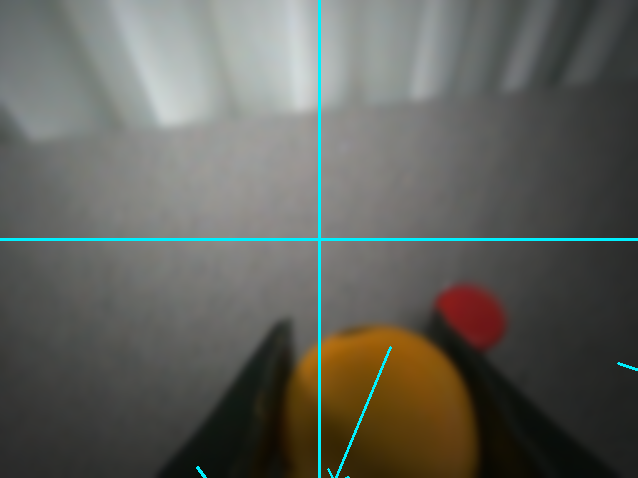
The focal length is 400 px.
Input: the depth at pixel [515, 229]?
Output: Depth: 327 millimetres.
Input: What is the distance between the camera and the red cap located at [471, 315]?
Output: About 196 millimetres.
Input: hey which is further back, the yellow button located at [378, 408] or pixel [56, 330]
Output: Pixel [56, 330] is the farther one.
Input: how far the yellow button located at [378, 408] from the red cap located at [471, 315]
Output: They're about 139 millimetres apart.
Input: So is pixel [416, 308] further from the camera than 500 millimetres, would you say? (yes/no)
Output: no
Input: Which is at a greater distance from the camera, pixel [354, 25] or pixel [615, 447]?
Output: Farther: pixel [354, 25]
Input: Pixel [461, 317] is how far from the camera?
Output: Somewhere near 196 millimetres.
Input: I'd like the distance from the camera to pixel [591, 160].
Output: About 377 millimetres.
